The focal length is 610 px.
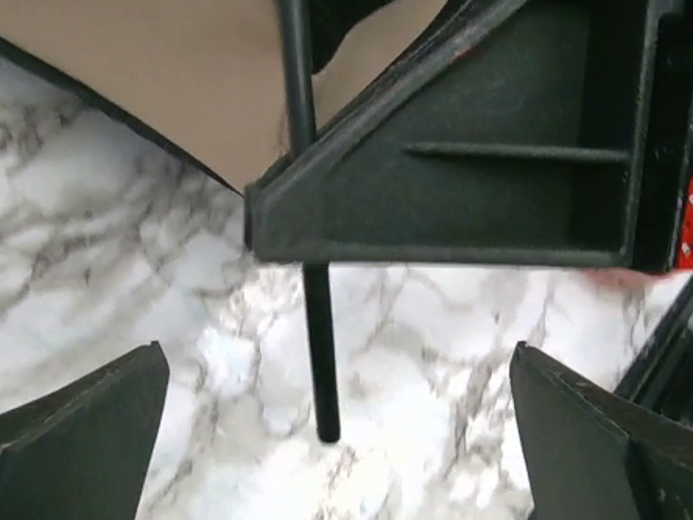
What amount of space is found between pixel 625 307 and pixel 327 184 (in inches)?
18.00

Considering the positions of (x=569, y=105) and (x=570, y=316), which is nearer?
(x=569, y=105)

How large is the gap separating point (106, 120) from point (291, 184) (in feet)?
0.984

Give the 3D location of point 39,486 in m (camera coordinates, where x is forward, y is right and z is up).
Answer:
(0.093, -0.047, -0.035)

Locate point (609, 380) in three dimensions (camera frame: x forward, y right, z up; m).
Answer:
(0.468, 0.207, -0.095)

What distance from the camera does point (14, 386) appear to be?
300 millimetres

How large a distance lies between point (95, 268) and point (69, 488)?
0.842ft

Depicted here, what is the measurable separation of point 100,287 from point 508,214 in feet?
0.874

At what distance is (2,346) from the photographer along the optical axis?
305mm

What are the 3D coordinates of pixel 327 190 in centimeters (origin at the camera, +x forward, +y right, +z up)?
(12.2, -0.4, 1.4)

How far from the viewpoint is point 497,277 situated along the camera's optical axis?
18.08 inches

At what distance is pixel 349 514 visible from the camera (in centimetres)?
34.3

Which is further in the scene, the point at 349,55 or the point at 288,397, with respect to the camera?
the point at 288,397

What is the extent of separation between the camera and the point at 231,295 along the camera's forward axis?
0.366 metres

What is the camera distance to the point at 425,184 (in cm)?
12.7

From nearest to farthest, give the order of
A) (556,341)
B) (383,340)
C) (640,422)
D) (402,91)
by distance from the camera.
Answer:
(640,422) < (402,91) < (383,340) < (556,341)

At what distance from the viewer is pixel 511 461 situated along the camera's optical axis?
1.317 feet

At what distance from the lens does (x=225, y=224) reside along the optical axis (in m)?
0.382

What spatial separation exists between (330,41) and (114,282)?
0.662 feet

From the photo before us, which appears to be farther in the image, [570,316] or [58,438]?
[570,316]

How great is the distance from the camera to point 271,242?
0.391ft

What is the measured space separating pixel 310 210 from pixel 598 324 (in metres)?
0.426

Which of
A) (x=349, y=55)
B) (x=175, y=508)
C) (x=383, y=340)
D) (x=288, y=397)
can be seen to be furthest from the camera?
(x=383, y=340)
